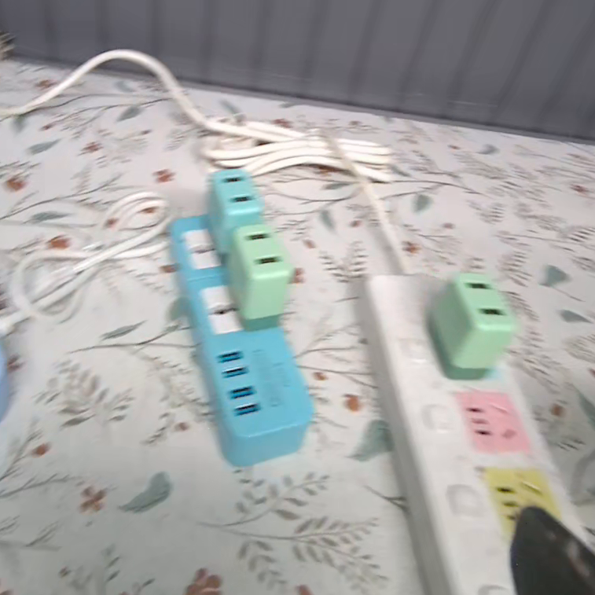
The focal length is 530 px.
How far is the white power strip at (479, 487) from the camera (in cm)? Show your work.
Real span ~ 8.2 cm
Edges: (408, 504), (556, 470)
Span in the image = sqrt((556 - 408)**2 + (504 - 470)**2) = 152 px
Depth = focal length * real span / span in the image = 530 * 8.2 / 152 = 28.6 cm
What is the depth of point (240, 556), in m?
0.26
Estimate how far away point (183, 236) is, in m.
0.36
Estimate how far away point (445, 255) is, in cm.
43.0
